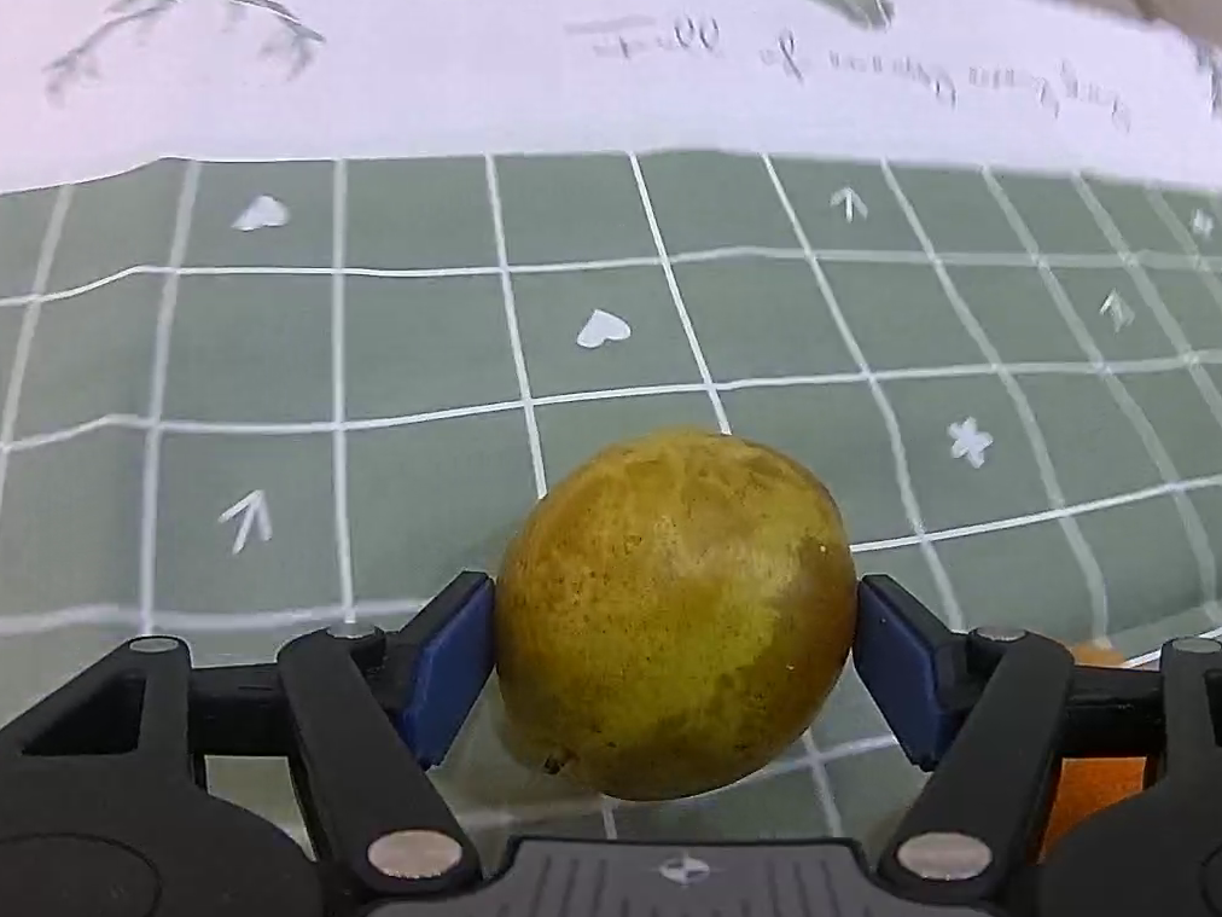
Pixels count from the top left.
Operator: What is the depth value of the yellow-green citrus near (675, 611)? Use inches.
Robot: 5.0 inches
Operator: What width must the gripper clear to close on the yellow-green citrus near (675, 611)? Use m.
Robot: 0.057 meters
